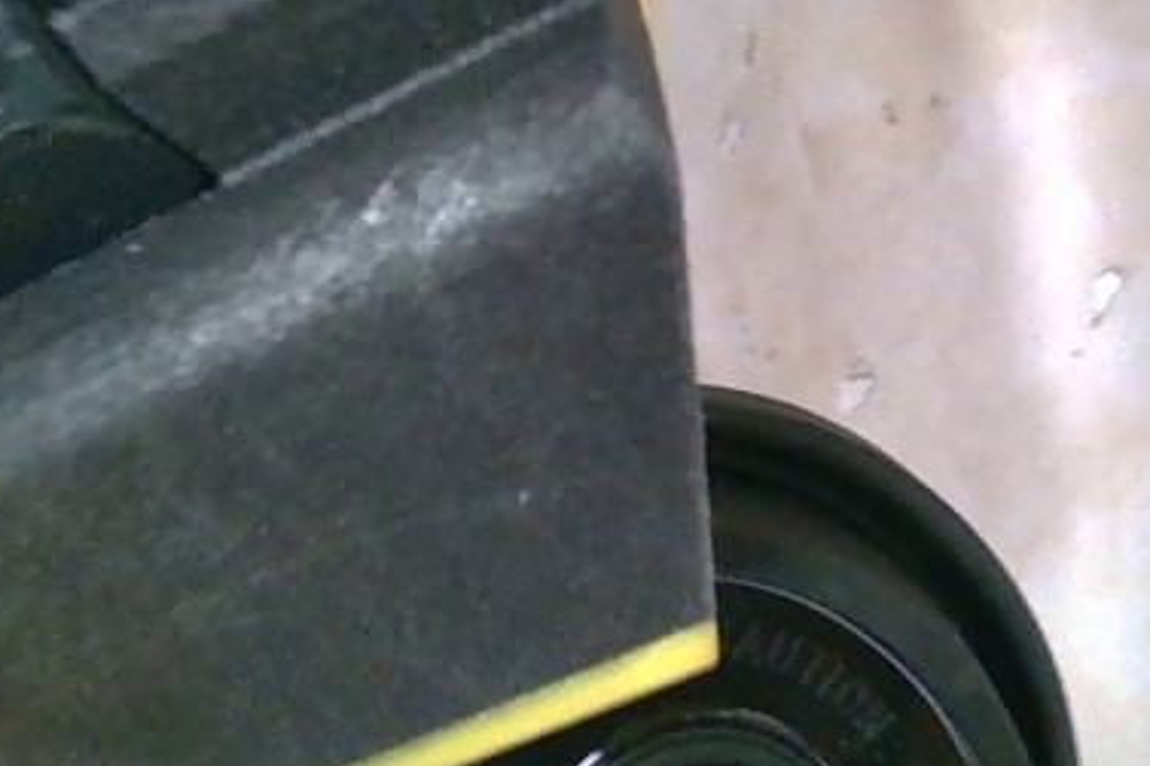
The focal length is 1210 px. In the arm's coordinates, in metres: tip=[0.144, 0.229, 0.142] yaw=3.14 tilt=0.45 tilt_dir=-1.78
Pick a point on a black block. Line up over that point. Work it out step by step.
Black block: at (321, 276)
Spot straight below the gripper: (617, 438)
Error right in the image ≈ -0.020 m
Error up in the image ≈ 0.035 m
Image right, in the arm's axes = (cos(yaw), sin(yaw)) = (cos(3.14), sin(3.14)) = (-1.000, 0.002)
Image up, in the arm's axes = (-sin(yaw), cos(yaw)) = (-0.002, -1.000)
Move = error right × image right + error up × image up = -0.020 × (-1.000, 0.002) + 0.035 × (-0.002, -1.000) = (0.020, -0.035) m
Goal = tip + move = (0.144, 0.229) + (0.020, -0.035) = (0.164, 0.194) m
Distance to move = √(0.020² + (-0.035)²) = 0.040 m
Lined up before the move (within 0.02 m)? 0.040 ≥ 0.02, so no
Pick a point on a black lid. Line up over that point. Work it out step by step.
Black lid: at (828, 764)
Spot straight below the gripper: (617, 438)
Error right in the image ≈ 0.014 m
Error up in the image ≈ -0.013 m
Image right, in the arm's axes = (cos(yaw), sin(yaw)) = (cos(3.14), sin(3.14)) = (-1.000, 0.002)
Image up, in the arm's axes = (-sin(yaw), cos(yaw)) = (-0.002, -1.000)
Move = error right × image right + error up × image up = 0.014 × (-1.000, 0.002) + (-0.013) × (-0.002, -1.000) = (-0.014, 0.013) m
Goal = tip + move = (0.144, 0.229) + (-0.014, 0.013) = (0.130, 0.242) m
Distance to move = √((-0.014)² + 0.013²) = 0.019 m
Lined up before the move (within 0.02 m)? 0.019 < 0.02, so yes
